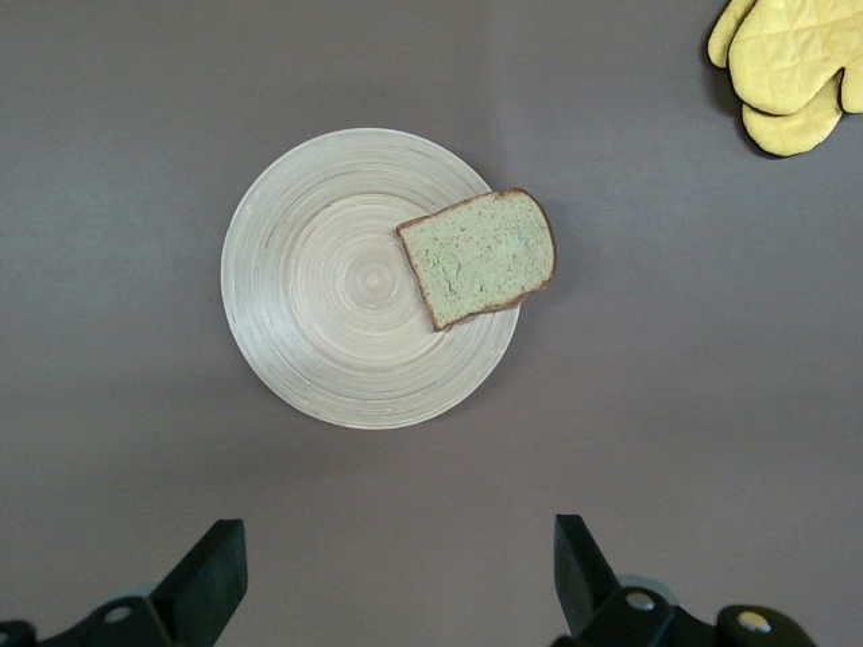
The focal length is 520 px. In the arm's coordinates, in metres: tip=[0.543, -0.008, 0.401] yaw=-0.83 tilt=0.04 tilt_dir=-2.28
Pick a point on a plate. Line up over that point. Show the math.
Plate: pixel (331, 326)
Where the gripper would land: (424, 341)
Gap right in the image ≈ -0.100 m
Gap up in the image ≈ 0.018 m
Image right, in the arm's axes = (cos(yaw), sin(yaw)) = (cos(-0.83), sin(-0.83)) = (0.675, -0.738)
Image up, in the arm's axes = (-sin(yaw), cos(yaw)) = (0.738, 0.675)
Move = gap right · image right + gap up · image up = -0.100 · (0.675, -0.738) + 0.018 · (0.738, 0.675) = (-0.054, 0.086) m
Target = tip + move = (0.543, -0.008) + (-0.054, 0.086) = (0.489, 0.078) m
Distance to move = √((-0.054)² + 0.086²) = 0.102 m
Lined up already (within 0.02 m)? 0.102 ≥ 0.02, so no
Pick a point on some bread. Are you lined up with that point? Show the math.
Bread: pixel (483, 252)
Where the gripper would land: (424, 341)
Gap right in the image ≈ 0.060 m
Gap up in the image ≈ 0.092 m
Image right, in the arm's axes = (cos(yaw), sin(yaw)) = (cos(-0.83), sin(-0.83)) = (0.675, -0.738)
Image up, in the arm's axes = (-sin(yaw), cos(yaw)) = (0.738, 0.675)
Move = gap right · image right + gap up · image up = 0.060 · (0.675, -0.738) + 0.092 · (0.738, 0.675) = (0.108, 0.018) m
Target = tip + move = (0.543, -0.008) + (0.108, 0.018) = (0.651, 0.010) m
Distance to move = √(0.108² + 0.018²) = 0.109 m
Lined up (within 0.02 m)? 0.109 ≥ 0.02, so no
